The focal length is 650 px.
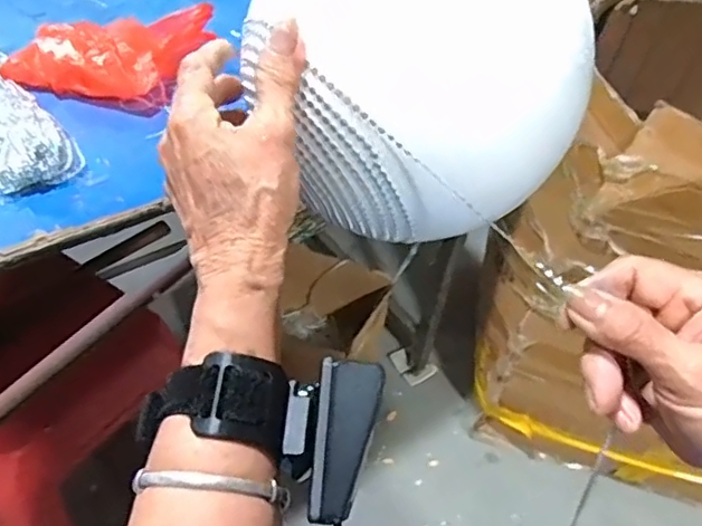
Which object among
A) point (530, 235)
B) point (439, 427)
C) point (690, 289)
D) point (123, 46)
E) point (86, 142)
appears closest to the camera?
point (690, 289)

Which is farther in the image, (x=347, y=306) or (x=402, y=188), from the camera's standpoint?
(x=347, y=306)

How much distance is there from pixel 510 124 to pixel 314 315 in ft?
3.387

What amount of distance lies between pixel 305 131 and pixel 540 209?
30.26 inches

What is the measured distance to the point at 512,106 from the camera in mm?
339

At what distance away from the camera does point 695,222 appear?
0.827m

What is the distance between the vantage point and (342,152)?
31.8 centimetres

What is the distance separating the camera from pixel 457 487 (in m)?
1.210

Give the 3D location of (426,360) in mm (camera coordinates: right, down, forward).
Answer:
(160, 207, 1374)

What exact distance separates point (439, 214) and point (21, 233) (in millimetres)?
430

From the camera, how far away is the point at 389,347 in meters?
1.448

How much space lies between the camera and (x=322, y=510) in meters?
0.266

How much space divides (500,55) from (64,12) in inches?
31.72

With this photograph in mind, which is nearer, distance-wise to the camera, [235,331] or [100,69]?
[235,331]

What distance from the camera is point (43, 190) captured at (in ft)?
2.067

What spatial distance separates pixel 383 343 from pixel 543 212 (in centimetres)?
54.8

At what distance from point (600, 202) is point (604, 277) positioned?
65.3cm

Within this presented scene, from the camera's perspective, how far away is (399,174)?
1.045 ft

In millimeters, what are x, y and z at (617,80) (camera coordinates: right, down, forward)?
(501, -341, 1239)

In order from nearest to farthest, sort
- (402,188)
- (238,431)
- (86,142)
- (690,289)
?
(238,431)
(690,289)
(402,188)
(86,142)

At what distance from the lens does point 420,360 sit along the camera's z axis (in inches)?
54.76

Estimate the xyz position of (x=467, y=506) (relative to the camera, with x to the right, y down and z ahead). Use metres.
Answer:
(0.216, 0.451, 1.188)

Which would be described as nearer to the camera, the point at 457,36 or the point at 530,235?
the point at 457,36
